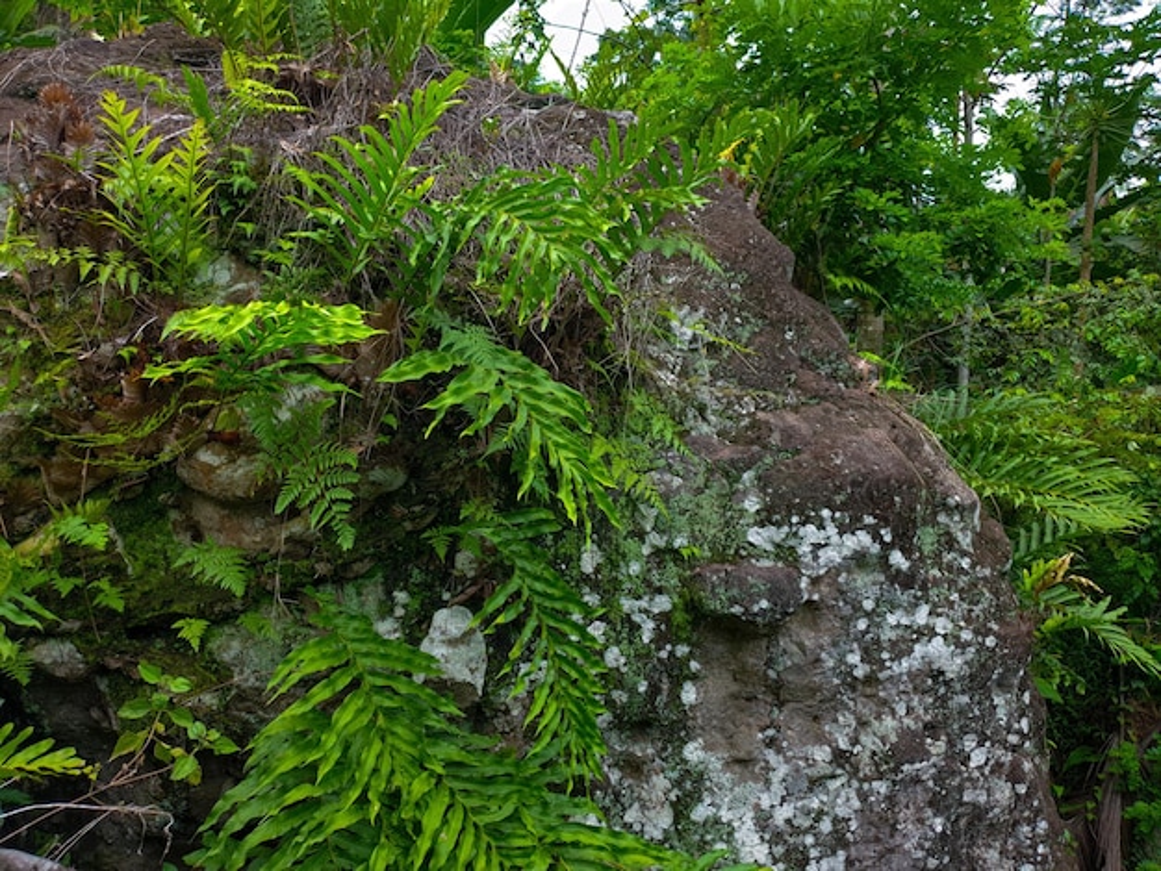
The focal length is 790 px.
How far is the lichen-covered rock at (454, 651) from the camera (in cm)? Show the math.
Opposite edges: (444, 607), (468, 707)
Real size ≈ 28.0 cm
Size in the image = √((468 − 444)² + (707 − 607)²) = 103 px
Distance = focal length × real size ÷ size in the image = 790 × 28.0 ÷ 103 = 214.8 cm
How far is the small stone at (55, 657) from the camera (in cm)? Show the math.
Opposite edges: (31, 647), (89, 670)
Real size ≈ 16.0 cm
Size in the image = √((89 − 31)² + (670 − 647)²) = 62 px
Distance = focal length × real size ÷ size in the image = 790 × 16.0 ÷ 62 = 203.9 cm
